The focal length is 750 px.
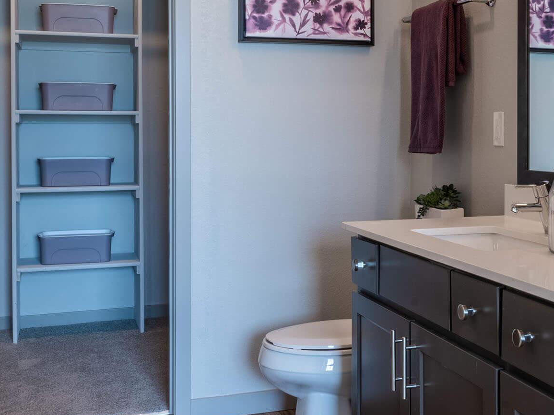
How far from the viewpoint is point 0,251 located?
423 centimetres

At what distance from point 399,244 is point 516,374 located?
22.3 inches

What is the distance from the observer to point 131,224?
4.42 metres

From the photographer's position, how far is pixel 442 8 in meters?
2.53

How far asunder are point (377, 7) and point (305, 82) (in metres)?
0.44

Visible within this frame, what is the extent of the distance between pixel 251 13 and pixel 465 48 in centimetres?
84

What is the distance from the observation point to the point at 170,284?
9.87 ft

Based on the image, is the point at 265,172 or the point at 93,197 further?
the point at 93,197

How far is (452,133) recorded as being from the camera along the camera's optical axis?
107 inches

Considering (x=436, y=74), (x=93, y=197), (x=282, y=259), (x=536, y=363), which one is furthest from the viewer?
(x=93, y=197)

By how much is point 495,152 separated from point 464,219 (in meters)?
0.34

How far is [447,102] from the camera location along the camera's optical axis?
108 inches

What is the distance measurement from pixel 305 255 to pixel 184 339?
0.56 metres

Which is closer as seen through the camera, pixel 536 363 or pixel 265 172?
pixel 536 363

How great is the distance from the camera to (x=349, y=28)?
9.74 ft

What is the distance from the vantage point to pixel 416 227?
2.14 metres

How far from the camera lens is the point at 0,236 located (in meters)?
4.26

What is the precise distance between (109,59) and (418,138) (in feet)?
7.25

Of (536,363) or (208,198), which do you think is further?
(208,198)

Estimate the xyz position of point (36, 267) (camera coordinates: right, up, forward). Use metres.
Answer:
(-1.20, -0.29, 4.05)

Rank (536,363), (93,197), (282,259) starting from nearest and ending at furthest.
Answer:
(536,363) → (282,259) → (93,197)

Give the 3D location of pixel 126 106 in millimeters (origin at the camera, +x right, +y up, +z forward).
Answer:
(-819, 563, 4285)

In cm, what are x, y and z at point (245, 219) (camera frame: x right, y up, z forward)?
(-12, -4, 298)
